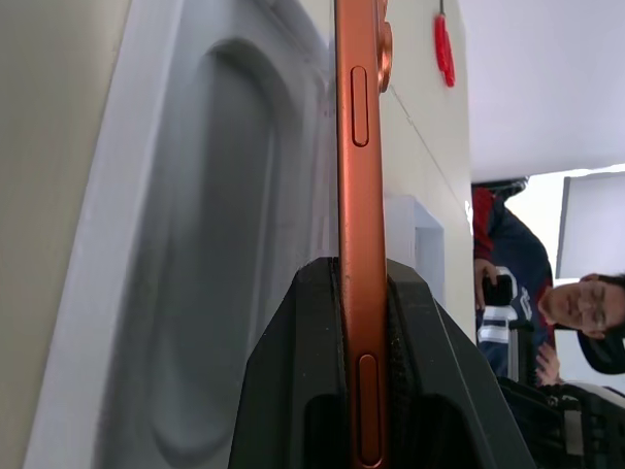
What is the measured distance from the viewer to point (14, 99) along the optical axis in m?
0.081

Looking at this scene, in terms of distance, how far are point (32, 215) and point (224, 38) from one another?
0.081m

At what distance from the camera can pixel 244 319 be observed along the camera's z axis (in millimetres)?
132

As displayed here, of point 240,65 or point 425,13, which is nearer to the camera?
point 240,65

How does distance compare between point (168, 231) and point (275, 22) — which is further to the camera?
point (275, 22)

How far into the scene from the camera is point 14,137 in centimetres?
8.1

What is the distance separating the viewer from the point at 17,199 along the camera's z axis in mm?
80

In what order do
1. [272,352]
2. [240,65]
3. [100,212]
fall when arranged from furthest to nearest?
[240,65] → [100,212] → [272,352]

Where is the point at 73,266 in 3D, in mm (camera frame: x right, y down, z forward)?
(-52, 7, 88)

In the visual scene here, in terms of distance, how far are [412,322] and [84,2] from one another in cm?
10.3

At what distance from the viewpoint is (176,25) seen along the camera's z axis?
0.112 m

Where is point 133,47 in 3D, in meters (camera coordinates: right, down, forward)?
(-0.046, -0.048, 0.104)

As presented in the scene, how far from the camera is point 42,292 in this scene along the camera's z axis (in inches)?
3.23

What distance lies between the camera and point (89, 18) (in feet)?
0.314

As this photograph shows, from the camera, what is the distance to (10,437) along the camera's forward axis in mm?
76

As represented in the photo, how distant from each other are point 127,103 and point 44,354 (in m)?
0.061

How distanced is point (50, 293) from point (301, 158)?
105mm

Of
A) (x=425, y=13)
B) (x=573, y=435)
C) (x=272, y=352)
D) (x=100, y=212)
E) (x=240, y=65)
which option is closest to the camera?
(x=272, y=352)

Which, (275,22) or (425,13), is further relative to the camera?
(425,13)

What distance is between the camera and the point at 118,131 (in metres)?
0.099

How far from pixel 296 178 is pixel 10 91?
0.098 meters

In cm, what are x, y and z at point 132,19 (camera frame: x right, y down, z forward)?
(-4.6, -5.6, 10.4)
